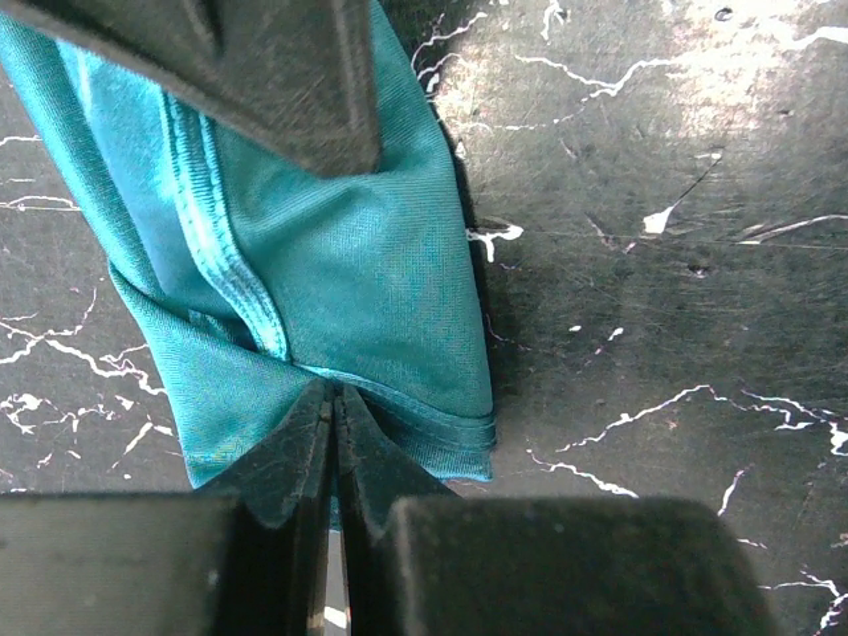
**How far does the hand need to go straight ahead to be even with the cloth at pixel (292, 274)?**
0.4 in.

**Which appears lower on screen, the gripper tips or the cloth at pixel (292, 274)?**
The gripper tips.

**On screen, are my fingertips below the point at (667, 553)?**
No.

